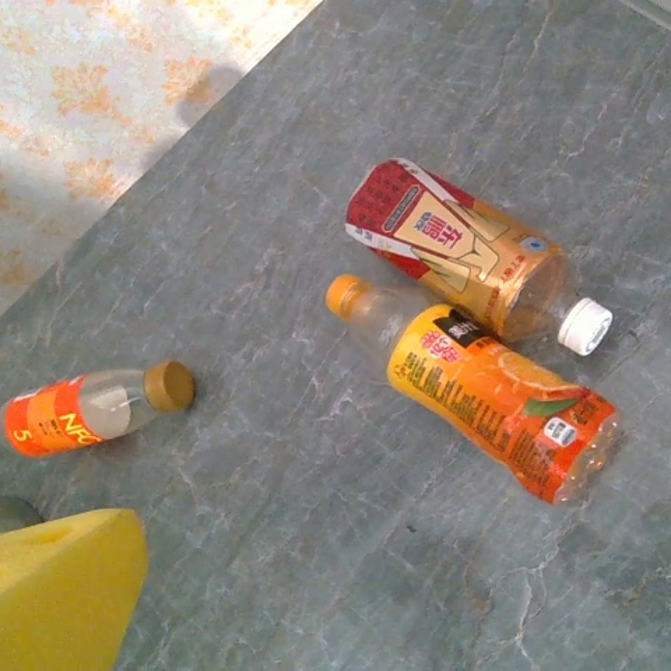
Moving the smaller orange-labelled bottle @ (83, 411) over to the orange juice bottle @ (543, 425) requires a horizontal shift in the frame to the right.
Compared with the smaller orange-labelled bottle @ (83, 411), the orange juice bottle @ (543, 425) is, in distance from the camera, closer.
